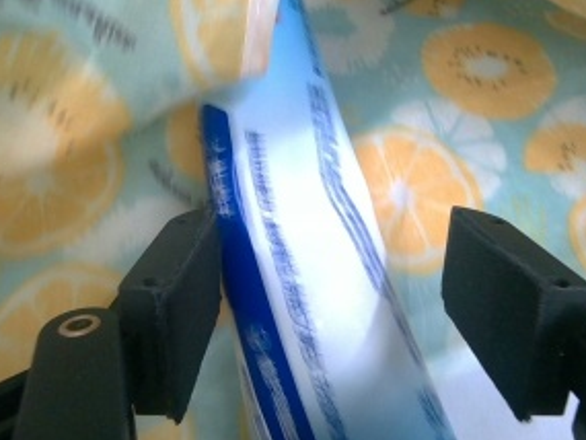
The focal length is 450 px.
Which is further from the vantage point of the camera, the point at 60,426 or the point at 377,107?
the point at 377,107

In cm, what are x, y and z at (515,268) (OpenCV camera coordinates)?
(3.8, 0.8, 7.6)

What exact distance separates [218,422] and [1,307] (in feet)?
0.238

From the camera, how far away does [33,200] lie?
0.141 m

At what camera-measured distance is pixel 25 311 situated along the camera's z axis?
130mm

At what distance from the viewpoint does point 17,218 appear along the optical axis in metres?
0.139

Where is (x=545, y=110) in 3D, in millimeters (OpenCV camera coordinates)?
(91, -40, 158)

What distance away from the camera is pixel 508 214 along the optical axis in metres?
0.144

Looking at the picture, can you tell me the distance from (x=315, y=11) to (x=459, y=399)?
0.478 ft

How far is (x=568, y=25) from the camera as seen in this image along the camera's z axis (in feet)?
0.565

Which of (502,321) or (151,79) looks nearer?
(502,321)

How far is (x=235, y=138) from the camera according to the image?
96mm

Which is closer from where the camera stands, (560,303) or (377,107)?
(560,303)

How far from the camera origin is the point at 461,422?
12.2cm

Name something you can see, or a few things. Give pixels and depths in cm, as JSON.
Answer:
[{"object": "white-and-blue packet", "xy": [311, 274], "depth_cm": 8.5}]

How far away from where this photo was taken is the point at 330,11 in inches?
6.81

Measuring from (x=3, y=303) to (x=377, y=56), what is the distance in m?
0.149

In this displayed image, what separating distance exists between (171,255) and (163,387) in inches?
0.79
